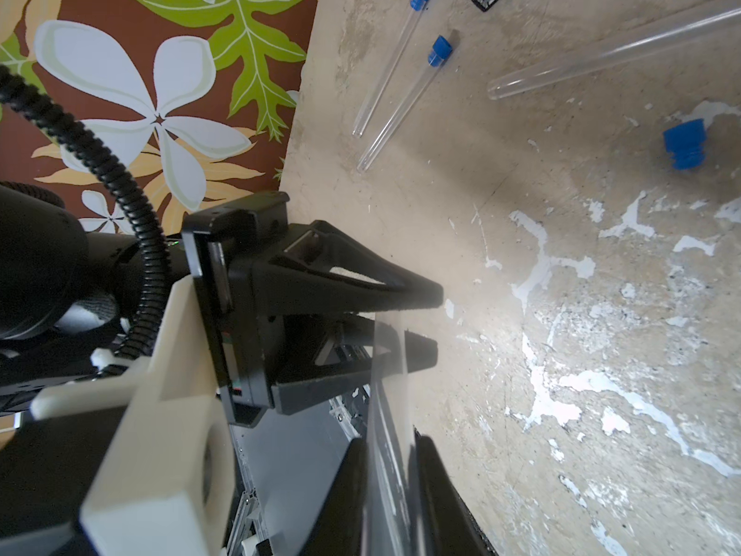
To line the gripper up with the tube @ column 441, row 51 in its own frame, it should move 0.046 metres right and 0.133 metres up.
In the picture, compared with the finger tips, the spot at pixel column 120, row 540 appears lower.
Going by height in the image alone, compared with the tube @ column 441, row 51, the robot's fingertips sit lower.
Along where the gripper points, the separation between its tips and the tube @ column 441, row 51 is 0.278 metres.
